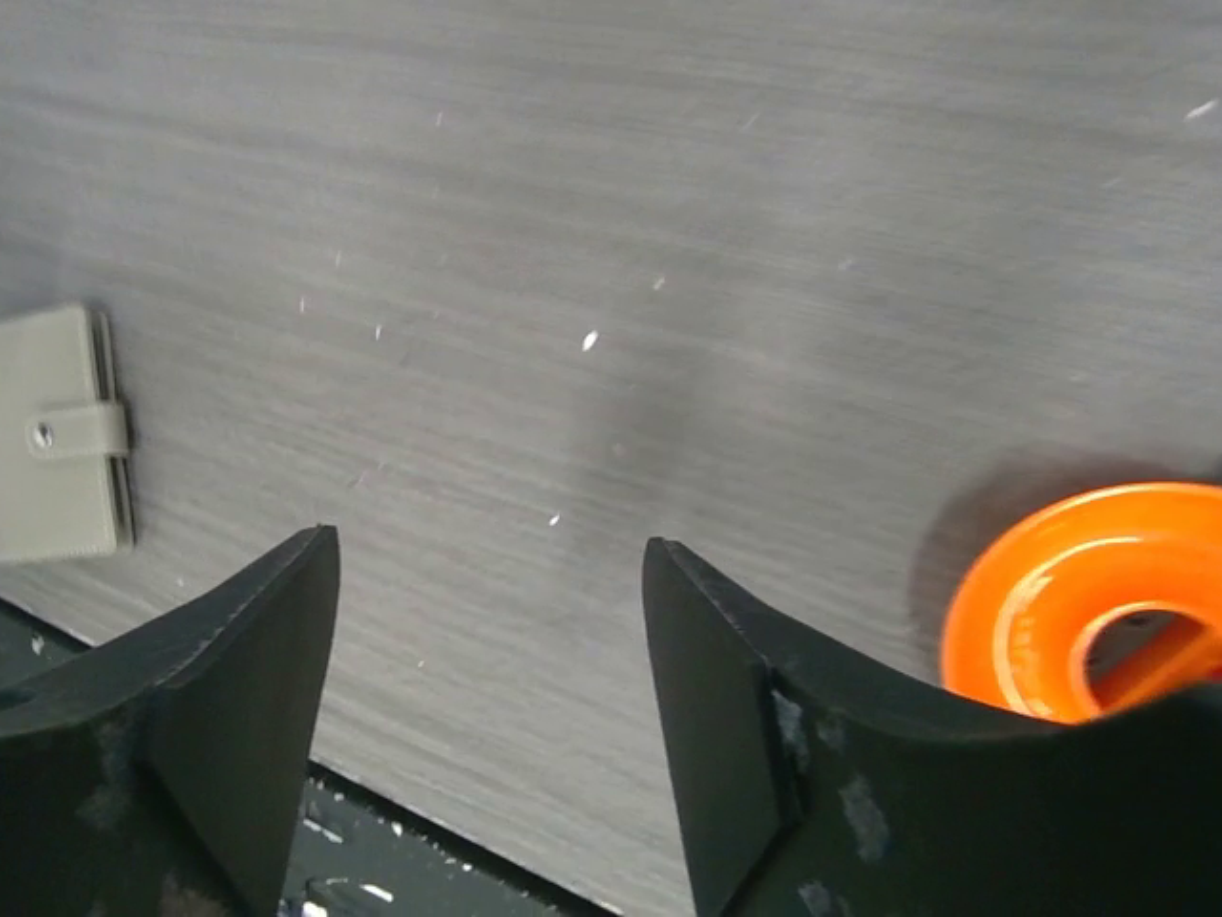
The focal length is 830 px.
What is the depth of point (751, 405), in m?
0.258
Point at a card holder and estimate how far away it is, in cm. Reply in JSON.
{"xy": [46, 411], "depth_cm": 35.8}
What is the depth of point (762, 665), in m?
0.086
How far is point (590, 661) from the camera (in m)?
0.285
